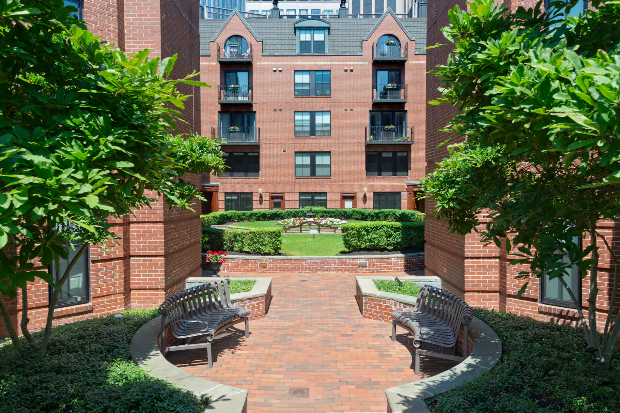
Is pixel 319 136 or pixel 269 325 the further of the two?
pixel 319 136

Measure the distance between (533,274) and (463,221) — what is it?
1.66 m

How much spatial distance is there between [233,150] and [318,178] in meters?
7.83

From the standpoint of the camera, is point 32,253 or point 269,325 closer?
point 32,253

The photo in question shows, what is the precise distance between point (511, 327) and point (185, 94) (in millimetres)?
9004

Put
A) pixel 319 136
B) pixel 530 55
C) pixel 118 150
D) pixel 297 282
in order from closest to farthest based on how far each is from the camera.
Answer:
1. pixel 530 55
2. pixel 118 150
3. pixel 297 282
4. pixel 319 136

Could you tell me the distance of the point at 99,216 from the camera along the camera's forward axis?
375cm

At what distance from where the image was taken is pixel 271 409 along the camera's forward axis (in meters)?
4.52

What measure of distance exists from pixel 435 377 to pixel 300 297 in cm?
581

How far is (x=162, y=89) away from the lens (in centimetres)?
292

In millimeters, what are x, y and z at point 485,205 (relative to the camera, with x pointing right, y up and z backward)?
(1845, 12, -3811)

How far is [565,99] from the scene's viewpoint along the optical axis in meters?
1.98

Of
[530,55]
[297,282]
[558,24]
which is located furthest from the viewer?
[297,282]

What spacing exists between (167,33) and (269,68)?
24.5 meters

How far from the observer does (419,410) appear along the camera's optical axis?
349 cm

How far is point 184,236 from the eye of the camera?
891 cm

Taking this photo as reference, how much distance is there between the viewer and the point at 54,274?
6477mm

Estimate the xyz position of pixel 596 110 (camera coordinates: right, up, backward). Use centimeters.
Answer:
(147, 49, -185)

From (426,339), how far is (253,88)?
29196 mm

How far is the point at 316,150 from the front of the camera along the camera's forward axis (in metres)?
31.2

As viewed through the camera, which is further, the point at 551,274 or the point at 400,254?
the point at 400,254

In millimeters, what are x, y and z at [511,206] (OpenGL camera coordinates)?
(1762, -1, -3168)

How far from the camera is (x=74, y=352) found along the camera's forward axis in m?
4.71
